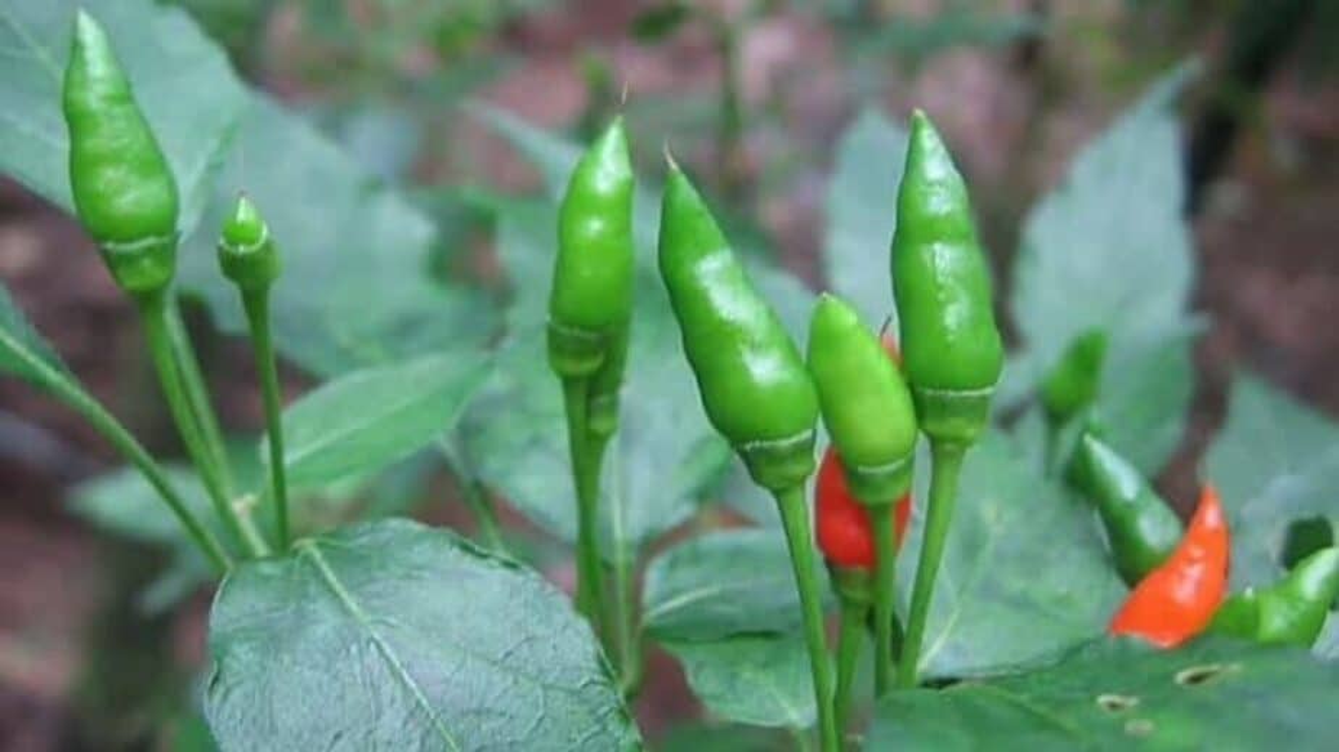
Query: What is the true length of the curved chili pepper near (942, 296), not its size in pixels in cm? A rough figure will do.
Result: about 3 cm
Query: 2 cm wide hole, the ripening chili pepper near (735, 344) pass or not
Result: yes
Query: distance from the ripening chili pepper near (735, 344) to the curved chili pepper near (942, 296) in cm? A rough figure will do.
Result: about 2 cm
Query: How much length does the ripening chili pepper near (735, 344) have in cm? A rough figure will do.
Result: about 3 cm
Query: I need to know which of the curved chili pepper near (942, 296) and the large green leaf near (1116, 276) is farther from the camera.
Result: the large green leaf
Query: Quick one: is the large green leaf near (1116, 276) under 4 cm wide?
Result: yes
